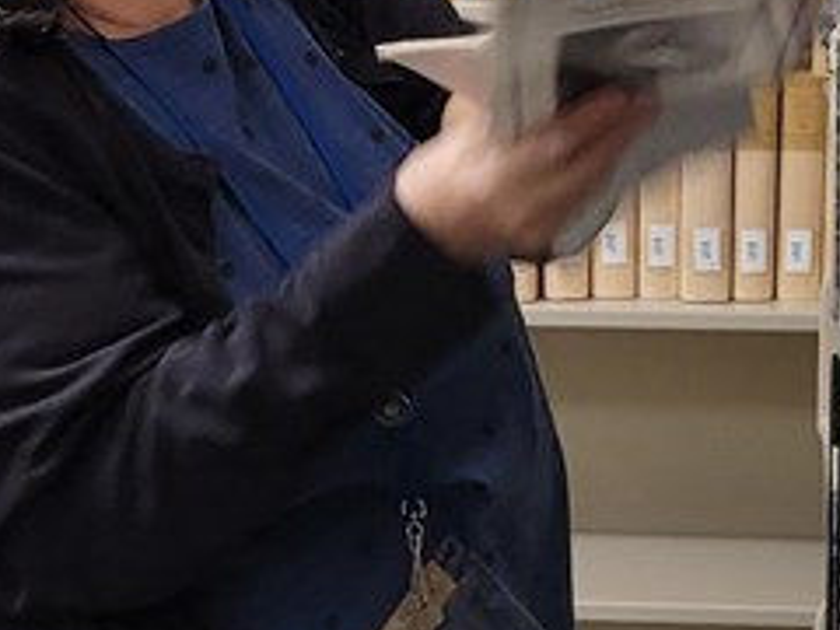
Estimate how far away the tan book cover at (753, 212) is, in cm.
365.8
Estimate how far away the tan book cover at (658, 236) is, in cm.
367.2
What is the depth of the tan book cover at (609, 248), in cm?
369.1
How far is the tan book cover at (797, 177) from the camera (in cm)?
364.8
